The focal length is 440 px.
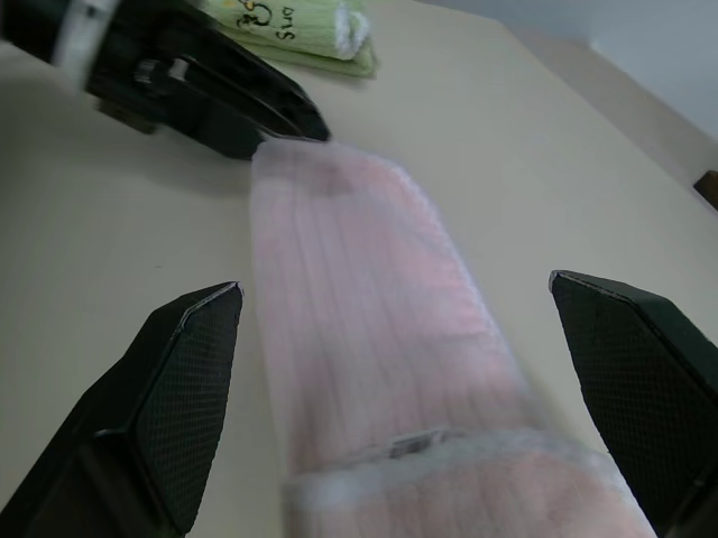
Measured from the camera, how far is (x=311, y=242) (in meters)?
0.234

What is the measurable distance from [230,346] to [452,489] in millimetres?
110

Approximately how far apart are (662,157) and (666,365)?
0.549m

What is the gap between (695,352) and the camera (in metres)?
0.064

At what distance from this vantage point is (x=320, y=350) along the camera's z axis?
192 millimetres

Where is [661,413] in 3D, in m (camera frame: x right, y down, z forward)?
(0.047, 0.022, 0.067)

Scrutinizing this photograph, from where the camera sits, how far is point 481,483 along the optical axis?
163mm

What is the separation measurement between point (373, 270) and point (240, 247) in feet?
0.223

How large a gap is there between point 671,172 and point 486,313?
390 millimetres

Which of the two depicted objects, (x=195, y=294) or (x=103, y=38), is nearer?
(x=195, y=294)

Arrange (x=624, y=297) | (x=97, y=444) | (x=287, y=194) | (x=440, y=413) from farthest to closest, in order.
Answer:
1. (x=287, y=194)
2. (x=440, y=413)
3. (x=624, y=297)
4. (x=97, y=444)

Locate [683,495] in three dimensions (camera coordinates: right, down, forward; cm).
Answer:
(4.7, 3.3, 6.3)

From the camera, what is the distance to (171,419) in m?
0.065

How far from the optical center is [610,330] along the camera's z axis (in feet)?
0.260

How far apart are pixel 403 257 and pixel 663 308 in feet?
0.559

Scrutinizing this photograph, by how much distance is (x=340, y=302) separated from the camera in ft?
0.694

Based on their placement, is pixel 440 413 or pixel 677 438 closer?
pixel 677 438

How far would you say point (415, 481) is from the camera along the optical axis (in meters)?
0.158

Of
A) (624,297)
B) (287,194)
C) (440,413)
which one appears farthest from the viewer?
(287,194)

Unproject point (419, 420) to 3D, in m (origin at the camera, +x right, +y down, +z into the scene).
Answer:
(0.026, 0.061, 0.177)

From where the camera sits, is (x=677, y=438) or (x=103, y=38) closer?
(x=677, y=438)

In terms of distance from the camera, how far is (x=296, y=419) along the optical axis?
0.555ft

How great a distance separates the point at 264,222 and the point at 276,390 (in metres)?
0.096
